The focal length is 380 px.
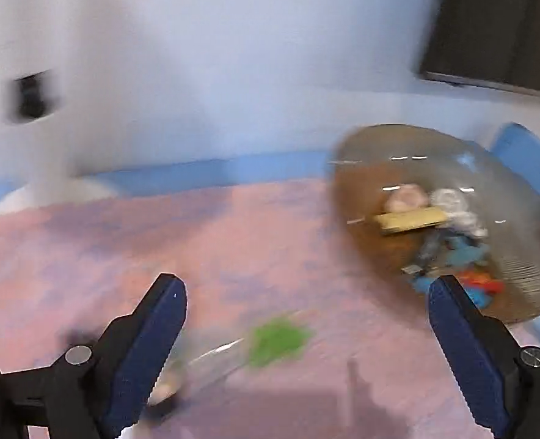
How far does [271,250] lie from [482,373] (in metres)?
0.27

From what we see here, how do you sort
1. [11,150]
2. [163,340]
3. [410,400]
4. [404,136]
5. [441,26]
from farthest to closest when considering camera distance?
[404,136]
[11,150]
[441,26]
[410,400]
[163,340]

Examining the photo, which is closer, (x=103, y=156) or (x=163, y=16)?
(x=163, y=16)

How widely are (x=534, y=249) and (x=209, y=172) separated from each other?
1.229ft

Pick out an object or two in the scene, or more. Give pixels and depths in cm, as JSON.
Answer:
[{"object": "pink patterned mat", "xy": [2, 321], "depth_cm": 22.5}, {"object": "plate", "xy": [528, 253], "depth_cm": 34.2}]

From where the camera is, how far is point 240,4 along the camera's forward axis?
312mm

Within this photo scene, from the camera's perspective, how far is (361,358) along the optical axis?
10.64 inches

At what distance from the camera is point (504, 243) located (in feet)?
1.21

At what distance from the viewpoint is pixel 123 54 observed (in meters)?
0.31

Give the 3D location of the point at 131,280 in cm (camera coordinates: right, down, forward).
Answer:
(-10.5, 4.7, 26.9)

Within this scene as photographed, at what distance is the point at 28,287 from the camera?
0.24 m

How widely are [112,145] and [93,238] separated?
125 mm

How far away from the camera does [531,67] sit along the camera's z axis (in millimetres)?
369

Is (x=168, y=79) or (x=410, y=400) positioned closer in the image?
(x=410, y=400)

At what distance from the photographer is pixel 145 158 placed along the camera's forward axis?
396 mm

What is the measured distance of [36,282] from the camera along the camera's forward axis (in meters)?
0.25

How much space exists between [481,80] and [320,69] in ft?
0.61

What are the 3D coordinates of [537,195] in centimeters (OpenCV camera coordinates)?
(31.0, -2.0, 35.7)
